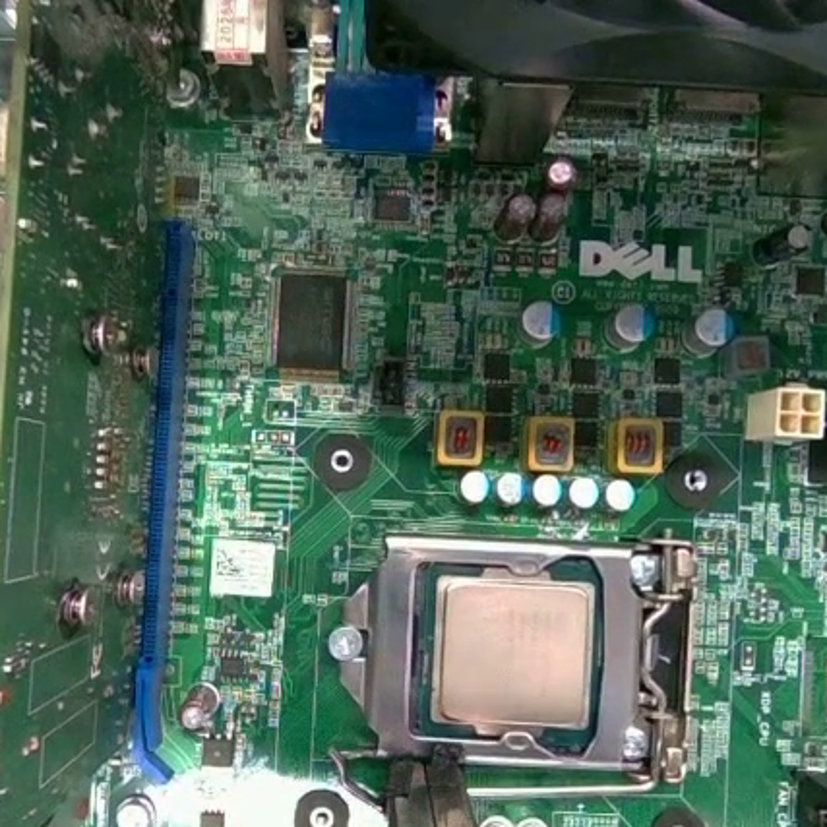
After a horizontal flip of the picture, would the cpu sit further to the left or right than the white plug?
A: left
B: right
B
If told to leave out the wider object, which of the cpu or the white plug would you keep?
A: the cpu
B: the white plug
B
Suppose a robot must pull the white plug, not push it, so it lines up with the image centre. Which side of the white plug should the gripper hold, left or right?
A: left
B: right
A
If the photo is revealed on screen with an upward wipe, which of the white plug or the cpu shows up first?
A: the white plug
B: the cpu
B
